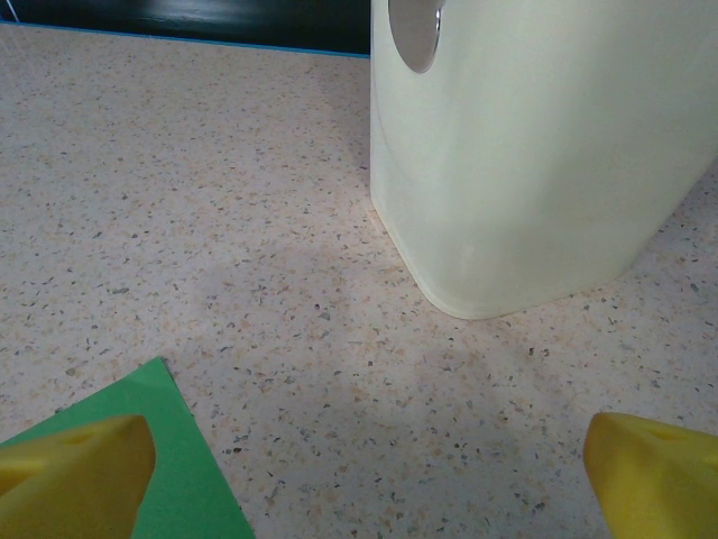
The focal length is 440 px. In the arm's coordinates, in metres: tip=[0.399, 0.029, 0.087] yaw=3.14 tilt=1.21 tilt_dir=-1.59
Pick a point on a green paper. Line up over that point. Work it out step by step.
Green paper: at (191, 502)
Spot straight below the gripper: (357, 527)
Error right in the image ≈ -0.059 m
Error up in the image ≈ 0.008 m
Image right, in the arm's axes = (cos(yaw), sin(yaw)) = (cos(3.14), sin(3.14)) = (-1.000, 0.002)
Image up, in the arm's axes = (-sin(yaw), cos(yaw)) = (-0.002, -1.000)
Move = error right × image right + error up × image up = -0.059 × (-1.000, 0.002) + 0.008 × (-0.002, -1.000) = (0.059, -0.008) m
Goal = tip + move = (0.399, 0.029) + (0.059, -0.008) = (0.458, 0.021) m
Distance to move = √(0.059² + (-0.008)²) = 0.060 m
Lined up already (within 0.02 m)? 0.060 ≥ 0.02, so no
